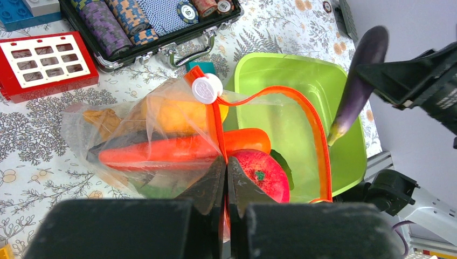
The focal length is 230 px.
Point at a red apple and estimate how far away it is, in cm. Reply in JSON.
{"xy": [262, 169], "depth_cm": 18.0}
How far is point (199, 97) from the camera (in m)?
0.153
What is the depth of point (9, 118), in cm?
27.5
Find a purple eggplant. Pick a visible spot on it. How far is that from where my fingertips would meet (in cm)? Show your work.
Where the fingertips would meet: pixel (226, 161), depth ≈ 14.9 cm
Purple eggplant: pixel (372, 48), depth ≈ 35.6 cm
Forward = object depth − fingertip depth = 35.6 − 14.9 = 20.7 cm
Right of the fingertips ≈ 22.3 cm
Down from the fingertips ≈ -14.8 cm
Straight-line distance = √(forward² + right² + down²) = √(20.7² + 22.3² + (-14.8)²) = 33.8 cm
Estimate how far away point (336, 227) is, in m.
0.032
